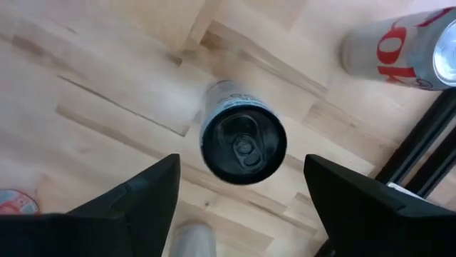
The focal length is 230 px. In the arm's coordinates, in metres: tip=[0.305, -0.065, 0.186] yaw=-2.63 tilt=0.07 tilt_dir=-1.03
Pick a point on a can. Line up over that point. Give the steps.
Can: pixel (243, 140)
Going straight down, the gripper lands at: (243, 138)
Error right in the image ≈ 0.000 m
Error up in the image ≈ -0.002 m
Image right, in the arm's axes = (cos(yaw), sin(yaw)) = (cos(-2.63), sin(-2.63)) = (-0.872, -0.490)
Image up, in the arm's axes = (-sin(yaw), cos(yaw)) = (0.490, -0.872)
Move = error right × image right + error up × image up = 0.000 × (-0.872, -0.490) + (-0.002) × (0.490, -0.872) = (-0.001, 0.002) m
Target = tip + move = (0.305, -0.065) + (-0.001, 0.002) = (0.304, -0.063) m
Distance to move = √((-0.001)² + 0.002²) = 0.002 m
Already lined up (within 0.02 m)? 0.002 < 0.02, so yes
